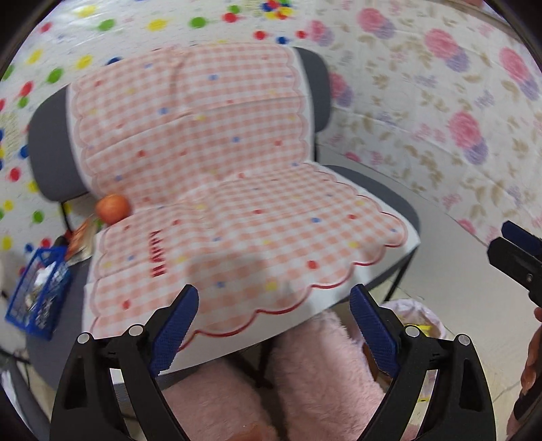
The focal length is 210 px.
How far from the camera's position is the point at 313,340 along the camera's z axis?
0.820 feet

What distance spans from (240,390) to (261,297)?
141 millimetres

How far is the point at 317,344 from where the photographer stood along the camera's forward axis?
0.245m

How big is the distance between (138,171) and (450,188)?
0.843m

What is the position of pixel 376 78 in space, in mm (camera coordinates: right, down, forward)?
(346, -506, 494)

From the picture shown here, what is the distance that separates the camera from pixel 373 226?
0.351 metres

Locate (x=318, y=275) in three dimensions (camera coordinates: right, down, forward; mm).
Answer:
(61, 59, 270)

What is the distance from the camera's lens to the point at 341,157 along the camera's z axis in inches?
30.50

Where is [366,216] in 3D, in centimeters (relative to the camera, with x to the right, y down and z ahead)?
(17.9, -2.7, 37.1)

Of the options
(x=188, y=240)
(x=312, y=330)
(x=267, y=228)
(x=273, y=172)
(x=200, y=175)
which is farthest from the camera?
(x=273, y=172)

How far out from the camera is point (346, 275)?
0.275 m

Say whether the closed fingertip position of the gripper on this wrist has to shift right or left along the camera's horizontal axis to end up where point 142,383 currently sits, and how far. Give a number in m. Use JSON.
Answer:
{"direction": "left", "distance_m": 0.040}

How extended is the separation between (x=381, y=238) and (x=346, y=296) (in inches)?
5.18

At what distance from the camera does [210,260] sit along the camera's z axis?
10.74 inches

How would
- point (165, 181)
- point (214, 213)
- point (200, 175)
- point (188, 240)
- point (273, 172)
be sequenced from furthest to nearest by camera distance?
point (273, 172) → point (200, 175) → point (165, 181) → point (214, 213) → point (188, 240)

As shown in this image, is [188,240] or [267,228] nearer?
[188,240]

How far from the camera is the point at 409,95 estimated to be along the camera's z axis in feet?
1.446

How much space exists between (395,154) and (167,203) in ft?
2.307

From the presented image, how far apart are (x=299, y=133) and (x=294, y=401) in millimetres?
576

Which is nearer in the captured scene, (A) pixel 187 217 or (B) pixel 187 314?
(B) pixel 187 314

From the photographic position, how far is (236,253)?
0.286 meters

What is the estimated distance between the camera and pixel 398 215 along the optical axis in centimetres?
36.9

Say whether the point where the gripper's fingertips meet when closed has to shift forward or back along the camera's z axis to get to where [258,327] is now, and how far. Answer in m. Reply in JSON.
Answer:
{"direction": "forward", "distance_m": 0.095}

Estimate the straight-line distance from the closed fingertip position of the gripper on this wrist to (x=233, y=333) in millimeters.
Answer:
120

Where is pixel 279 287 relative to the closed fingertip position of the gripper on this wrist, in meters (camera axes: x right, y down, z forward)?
(0.008, 0.036, 0.125)

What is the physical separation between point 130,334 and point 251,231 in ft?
0.876

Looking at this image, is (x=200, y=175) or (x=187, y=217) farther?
(x=200, y=175)
